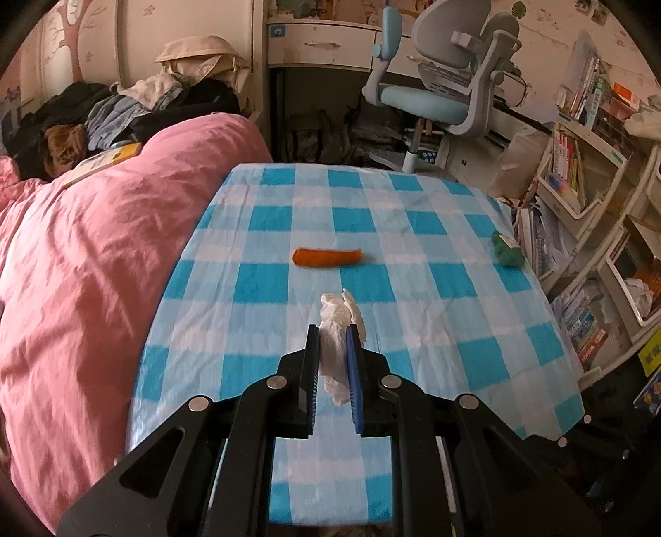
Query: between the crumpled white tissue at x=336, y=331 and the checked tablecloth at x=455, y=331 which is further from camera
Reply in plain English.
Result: Of the crumpled white tissue at x=336, y=331 and the checked tablecloth at x=455, y=331, the one with the larger depth is the checked tablecloth.
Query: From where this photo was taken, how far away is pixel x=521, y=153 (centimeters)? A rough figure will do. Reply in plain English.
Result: Looking through the camera, pixel x=521, y=153 is about 63 cm away.
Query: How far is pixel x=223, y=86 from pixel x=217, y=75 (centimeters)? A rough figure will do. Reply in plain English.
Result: The 3D distance between pixel x=223, y=86 and pixel x=217, y=75 comes to 5 cm.
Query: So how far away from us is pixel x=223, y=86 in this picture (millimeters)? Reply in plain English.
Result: Along the camera's viewing axis, pixel x=223, y=86 is 658 mm out.
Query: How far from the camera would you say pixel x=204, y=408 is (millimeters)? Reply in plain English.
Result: From where the picture was taken, pixel x=204, y=408 is about 61 mm away.
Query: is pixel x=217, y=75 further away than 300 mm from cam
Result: Yep
